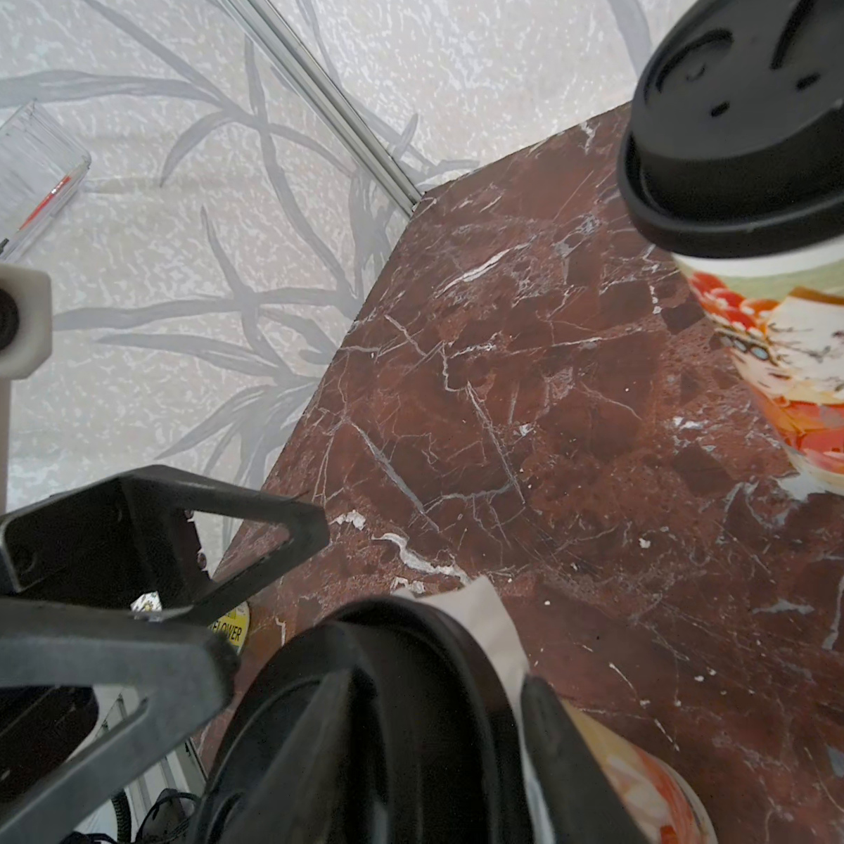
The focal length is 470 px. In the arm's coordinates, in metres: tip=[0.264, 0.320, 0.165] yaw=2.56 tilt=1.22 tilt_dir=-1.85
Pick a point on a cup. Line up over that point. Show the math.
Cup: pixel (826, 195)
Spot straight below the gripper: (436, 696)
Error right in the picture ~ 0.097 m
Error up in the picture ~ 0.080 m
Picture right, in the arm's axes = (cos(yaw), sin(yaw)) = (cos(2.56), sin(2.56)) = (-0.836, 0.549)
Picture up, in the arm's axes = (-sin(yaw), cos(yaw)) = (-0.549, -0.836)
Move = error right * picture right + error up * picture up = 0.097 * (-0.836, 0.549) + 0.080 * (-0.549, -0.836) = (-0.125, -0.014) m
New position = tip + move = (0.264, 0.320) + (-0.125, -0.014) = (0.139, 0.306) m
Distance to move = sqrt((-0.125)**2 + (-0.014)**2) = 0.126 m
Lined up before the move (within 0.02 m)? 0.126 >= 0.02, so no
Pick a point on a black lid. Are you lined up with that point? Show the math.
Black lid: pixel (811, 110)
Spot straight below the gripper: (436, 696)
Error right in the picture ~ 0.100 m
Error up in the picture ~ 0.088 m
Picture right, in the arm's axes = (cos(yaw), sin(yaw)) = (cos(2.56), sin(2.56)) = (-0.836, 0.549)
Picture up, in the arm's axes = (-sin(yaw), cos(yaw)) = (-0.549, -0.836)
Move = error right * picture right + error up * picture up = 0.100 * (-0.836, 0.549) + 0.088 * (-0.549, -0.836) = (-0.132, -0.019) m
New position = tip + move = (0.264, 0.320) + (-0.132, -0.019) = (0.132, 0.301) m
Distance to move = sqrt((-0.132)**2 + (-0.019)**2) = 0.133 m
Lined up (within 0.02 m)? 0.133 >= 0.02, so no
